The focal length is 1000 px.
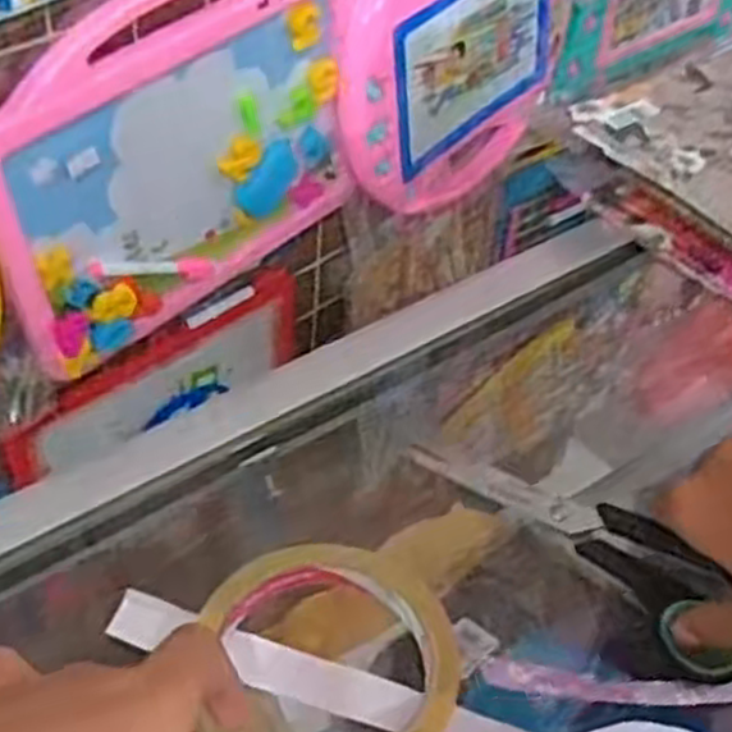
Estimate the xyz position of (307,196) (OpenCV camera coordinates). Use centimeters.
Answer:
(-4.6, -13.3, 79.9)

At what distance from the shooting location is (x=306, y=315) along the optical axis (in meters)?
0.913

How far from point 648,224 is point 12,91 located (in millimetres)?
358

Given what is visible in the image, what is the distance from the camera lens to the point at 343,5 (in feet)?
2.336

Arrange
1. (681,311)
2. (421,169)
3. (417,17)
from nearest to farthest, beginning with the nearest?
(681,311) → (417,17) → (421,169)

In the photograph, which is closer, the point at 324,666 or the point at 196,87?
the point at 324,666

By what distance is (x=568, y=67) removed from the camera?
94.3 centimetres

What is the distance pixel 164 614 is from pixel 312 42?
0.470 meters

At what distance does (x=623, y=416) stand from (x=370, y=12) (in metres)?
0.362

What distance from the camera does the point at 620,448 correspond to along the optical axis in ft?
1.779

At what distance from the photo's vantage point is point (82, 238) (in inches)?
26.00

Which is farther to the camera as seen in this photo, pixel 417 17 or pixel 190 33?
pixel 417 17

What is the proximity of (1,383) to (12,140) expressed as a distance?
18.4 cm

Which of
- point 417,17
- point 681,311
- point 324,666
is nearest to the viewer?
point 324,666

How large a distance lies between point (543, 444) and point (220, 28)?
339 mm

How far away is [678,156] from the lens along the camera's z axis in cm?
52.9

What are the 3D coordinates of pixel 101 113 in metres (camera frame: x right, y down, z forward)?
(-0.163, -0.155, 0.626)

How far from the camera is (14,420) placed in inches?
27.64

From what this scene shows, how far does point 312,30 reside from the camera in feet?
2.315

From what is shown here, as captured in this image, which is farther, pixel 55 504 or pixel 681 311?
pixel 681 311

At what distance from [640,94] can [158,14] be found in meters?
0.292

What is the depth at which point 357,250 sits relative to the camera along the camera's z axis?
0.880 m

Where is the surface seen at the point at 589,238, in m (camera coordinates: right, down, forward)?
(0.121, -0.069, 0.547)
